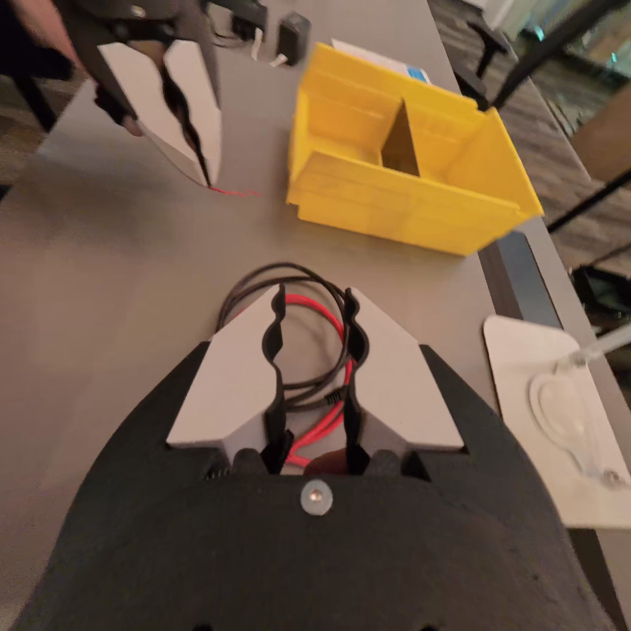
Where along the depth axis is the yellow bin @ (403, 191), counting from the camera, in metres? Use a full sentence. Along the camera's viewing axis, the yellow bin @ (403, 191) is 0.289 metres out.
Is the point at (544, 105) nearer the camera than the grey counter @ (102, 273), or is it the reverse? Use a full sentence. Comparing the point at (544, 105) with the grey counter @ (102, 273), the nearer to the camera is the grey counter @ (102, 273).
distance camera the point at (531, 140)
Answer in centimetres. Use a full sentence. Seen from the camera, the point at (531, 140) lies at a depth of 239.7 centimetres.
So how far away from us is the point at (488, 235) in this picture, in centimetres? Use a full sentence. The camera is separated from the point at (488, 235) by 35.1 centimetres.
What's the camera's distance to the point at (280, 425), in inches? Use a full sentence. From the lens, the point at (280, 425) is about 3.0 inches away.
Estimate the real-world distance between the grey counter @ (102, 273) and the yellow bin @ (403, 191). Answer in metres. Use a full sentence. The straight-line distance between the grey counter @ (102, 273) and the yellow bin @ (403, 191) is 0.315 metres.
